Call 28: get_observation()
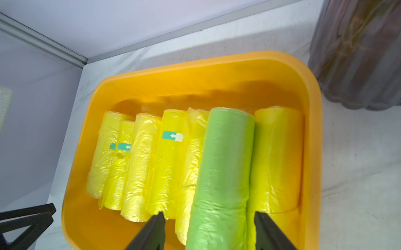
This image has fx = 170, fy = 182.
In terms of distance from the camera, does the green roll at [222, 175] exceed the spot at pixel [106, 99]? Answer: no
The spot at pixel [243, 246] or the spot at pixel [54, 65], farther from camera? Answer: the spot at pixel [54, 65]
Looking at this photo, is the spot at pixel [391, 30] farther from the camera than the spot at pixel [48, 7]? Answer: no
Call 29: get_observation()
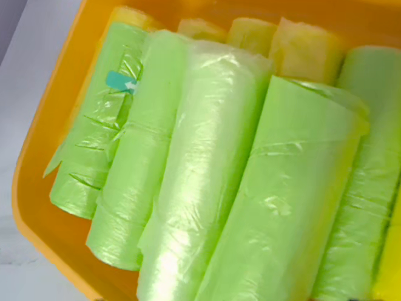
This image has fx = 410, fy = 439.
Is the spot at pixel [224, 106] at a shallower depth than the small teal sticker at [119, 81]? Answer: yes
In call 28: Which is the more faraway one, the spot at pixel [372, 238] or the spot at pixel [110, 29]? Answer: the spot at pixel [110, 29]
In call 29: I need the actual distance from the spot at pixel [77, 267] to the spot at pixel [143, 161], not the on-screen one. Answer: 10 cm
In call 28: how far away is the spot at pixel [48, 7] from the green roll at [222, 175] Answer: 52 cm
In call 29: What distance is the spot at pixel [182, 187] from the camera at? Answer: 22 cm
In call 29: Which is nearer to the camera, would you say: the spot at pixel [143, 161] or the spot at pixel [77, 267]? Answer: the spot at pixel [143, 161]
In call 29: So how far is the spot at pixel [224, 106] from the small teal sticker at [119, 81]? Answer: 10 cm
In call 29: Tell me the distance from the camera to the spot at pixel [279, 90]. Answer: 20 cm
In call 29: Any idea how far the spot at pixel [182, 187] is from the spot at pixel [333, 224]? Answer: 8 cm
